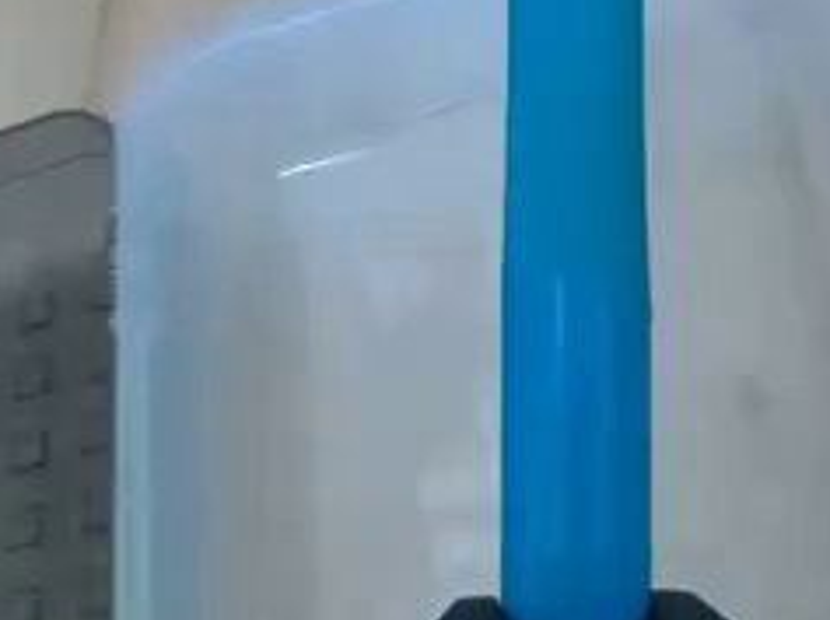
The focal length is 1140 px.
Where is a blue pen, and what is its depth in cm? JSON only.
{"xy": [579, 285], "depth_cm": 9.7}
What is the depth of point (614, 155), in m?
0.099
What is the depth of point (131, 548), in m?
0.171
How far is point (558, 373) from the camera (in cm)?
9.7
